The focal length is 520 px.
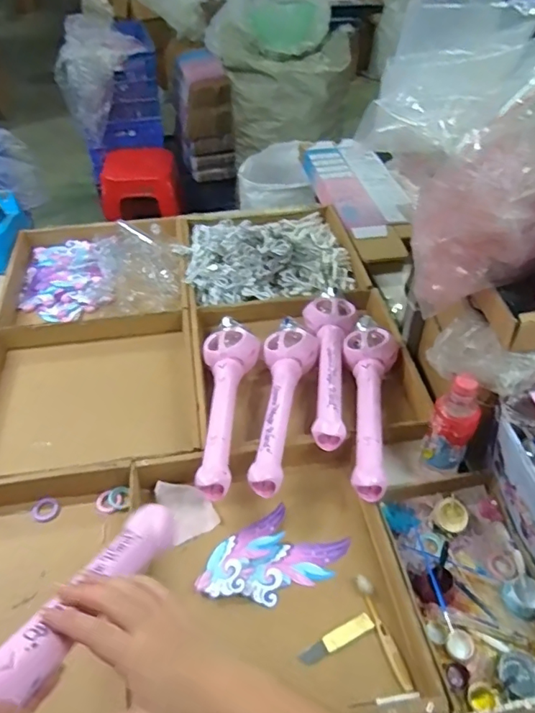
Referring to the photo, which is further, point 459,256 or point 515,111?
point 459,256

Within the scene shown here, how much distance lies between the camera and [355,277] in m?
1.108

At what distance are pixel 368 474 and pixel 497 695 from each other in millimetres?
285

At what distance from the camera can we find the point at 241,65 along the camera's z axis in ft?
6.604

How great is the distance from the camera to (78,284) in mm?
1133

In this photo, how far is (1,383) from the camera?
93.3 cm

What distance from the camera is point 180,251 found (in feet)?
3.721

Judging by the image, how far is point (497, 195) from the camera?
575mm

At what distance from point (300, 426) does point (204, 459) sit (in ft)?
0.651

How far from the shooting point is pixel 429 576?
688 mm

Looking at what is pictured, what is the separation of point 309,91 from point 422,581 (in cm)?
175.4

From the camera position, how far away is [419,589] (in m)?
0.700

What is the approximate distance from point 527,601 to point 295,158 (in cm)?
137.1

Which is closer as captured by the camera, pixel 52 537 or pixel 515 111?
pixel 515 111

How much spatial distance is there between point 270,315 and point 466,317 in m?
0.433

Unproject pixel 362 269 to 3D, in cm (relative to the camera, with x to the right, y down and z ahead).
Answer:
(20.2, -18.5, 111.1)

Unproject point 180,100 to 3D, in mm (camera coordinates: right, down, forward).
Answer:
(-383, -1130, 2295)

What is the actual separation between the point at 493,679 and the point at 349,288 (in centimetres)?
72.6

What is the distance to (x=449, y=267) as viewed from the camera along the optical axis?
0.652 metres

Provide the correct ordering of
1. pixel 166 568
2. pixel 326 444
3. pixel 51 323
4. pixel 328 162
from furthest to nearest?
pixel 328 162 → pixel 51 323 → pixel 326 444 → pixel 166 568

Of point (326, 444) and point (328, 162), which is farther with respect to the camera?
point (328, 162)

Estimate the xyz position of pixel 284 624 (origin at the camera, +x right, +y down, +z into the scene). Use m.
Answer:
(0.022, 0.345, 0.668)

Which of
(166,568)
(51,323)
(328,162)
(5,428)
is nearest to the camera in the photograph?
(166,568)
